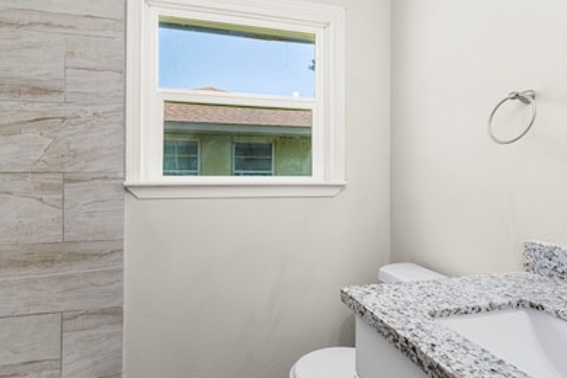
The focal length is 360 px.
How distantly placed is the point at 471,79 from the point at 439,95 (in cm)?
20

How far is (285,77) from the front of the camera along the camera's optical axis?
1955 mm

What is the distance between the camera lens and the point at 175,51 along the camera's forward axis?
5.95ft

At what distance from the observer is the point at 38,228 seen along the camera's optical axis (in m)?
1.60

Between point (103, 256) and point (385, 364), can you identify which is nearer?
point (385, 364)

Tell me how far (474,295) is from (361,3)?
1.65m

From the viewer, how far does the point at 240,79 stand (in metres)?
1.89

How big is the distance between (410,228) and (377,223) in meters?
0.21

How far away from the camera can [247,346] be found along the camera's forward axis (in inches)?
71.8

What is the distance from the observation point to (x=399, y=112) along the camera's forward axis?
1924mm

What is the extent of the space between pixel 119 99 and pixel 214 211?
2.18 feet

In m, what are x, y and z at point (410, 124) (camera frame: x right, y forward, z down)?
(0.65, 1.82, -0.33)

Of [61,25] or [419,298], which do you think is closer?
[419,298]

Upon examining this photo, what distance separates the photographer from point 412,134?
5.94ft

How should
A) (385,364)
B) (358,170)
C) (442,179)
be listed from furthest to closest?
(358,170)
(442,179)
(385,364)

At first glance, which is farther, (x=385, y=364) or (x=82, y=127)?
(x=82, y=127)

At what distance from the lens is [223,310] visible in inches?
70.3

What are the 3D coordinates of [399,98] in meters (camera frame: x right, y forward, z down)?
(0.62, 1.92, -0.49)

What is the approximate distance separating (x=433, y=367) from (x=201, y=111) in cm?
157

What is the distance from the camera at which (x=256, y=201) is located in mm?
1817

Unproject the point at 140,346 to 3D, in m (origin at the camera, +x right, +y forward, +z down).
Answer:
(-0.66, 1.71, 0.73)

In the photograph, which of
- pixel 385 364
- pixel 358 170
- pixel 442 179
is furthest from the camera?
pixel 358 170

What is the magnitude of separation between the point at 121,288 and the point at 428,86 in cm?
170
